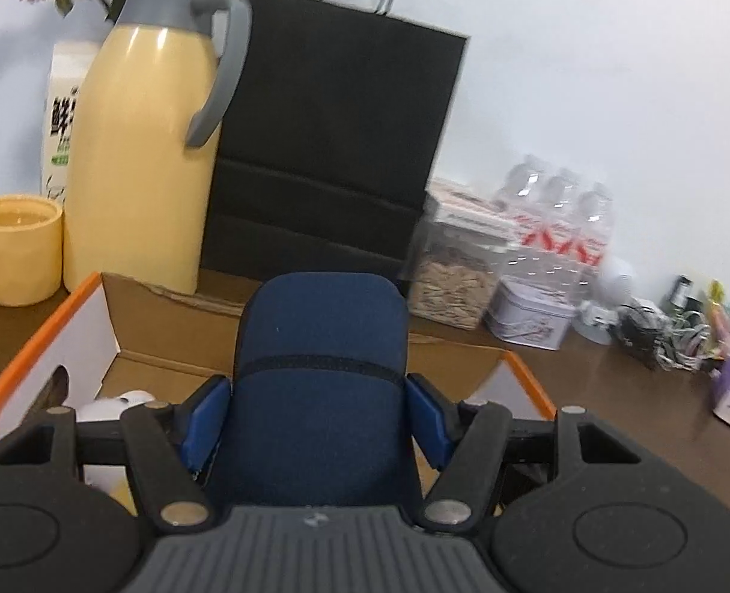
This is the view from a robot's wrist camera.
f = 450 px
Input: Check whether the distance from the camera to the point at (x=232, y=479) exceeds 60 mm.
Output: Yes.
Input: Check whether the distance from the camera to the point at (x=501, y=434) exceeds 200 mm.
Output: No.
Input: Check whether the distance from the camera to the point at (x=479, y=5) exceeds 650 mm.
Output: No.
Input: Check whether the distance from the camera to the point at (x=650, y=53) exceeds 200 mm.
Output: Yes.
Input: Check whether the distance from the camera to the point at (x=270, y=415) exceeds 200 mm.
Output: No.
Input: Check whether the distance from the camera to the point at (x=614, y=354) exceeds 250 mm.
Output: Yes.
